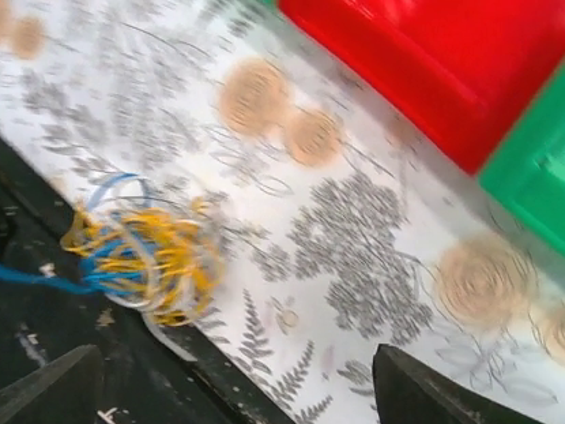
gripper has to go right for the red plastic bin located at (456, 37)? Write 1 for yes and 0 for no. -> 1
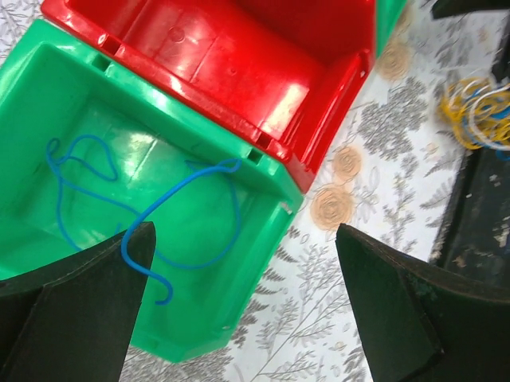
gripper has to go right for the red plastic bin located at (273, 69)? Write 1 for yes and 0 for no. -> 1
